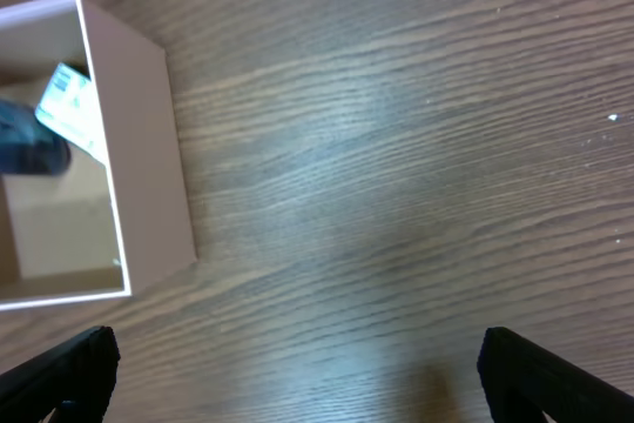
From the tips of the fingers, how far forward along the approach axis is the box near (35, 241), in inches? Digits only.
9.5
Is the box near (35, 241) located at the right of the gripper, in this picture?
no
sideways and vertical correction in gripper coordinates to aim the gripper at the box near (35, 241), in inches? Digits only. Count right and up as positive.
(-9.7, -4.2)
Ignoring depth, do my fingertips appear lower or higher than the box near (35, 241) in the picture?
lower
